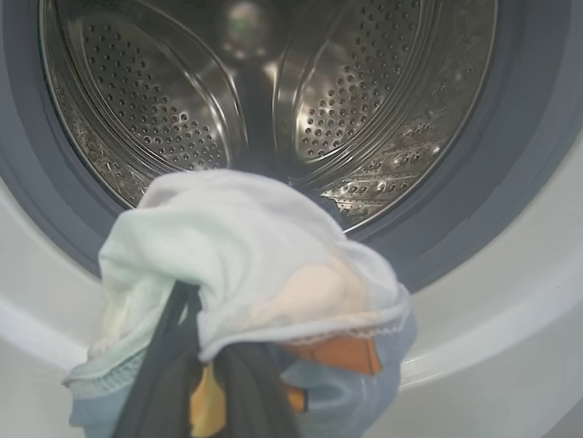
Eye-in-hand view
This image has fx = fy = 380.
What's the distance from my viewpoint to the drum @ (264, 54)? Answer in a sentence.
It's roughly 18.6 in from the lens.
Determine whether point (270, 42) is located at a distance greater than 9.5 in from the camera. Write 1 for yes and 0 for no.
1
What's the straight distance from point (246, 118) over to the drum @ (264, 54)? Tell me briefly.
Close to 3.4 in.
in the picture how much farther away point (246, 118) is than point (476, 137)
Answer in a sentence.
It's 9.7 in deeper.
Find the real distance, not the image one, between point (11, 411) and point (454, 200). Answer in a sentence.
They're about 14.6 in apart.
